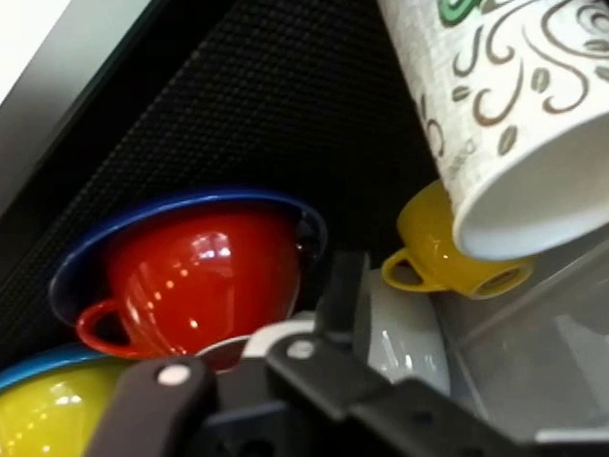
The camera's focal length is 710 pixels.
- The point at (371, 398) — depth (centimetres)? Answer in JSON.
- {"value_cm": 9.7}
- Would you say the shelf at (261, 101) sits under 20 centimeters away from the camera? Answer in JSON.
- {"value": false}
- How far does the camera sit from the point at (531, 294) (centimetres)? Answer in JSON.
- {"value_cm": 49.5}
- Camera distance of the point at (113, 332) (centimetres)? Answer in JSON.
- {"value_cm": 38.8}
- What's the z-distance of the point at (521, 122) from the camera (centimetres)? Answer in JSON.
- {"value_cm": 18.2}
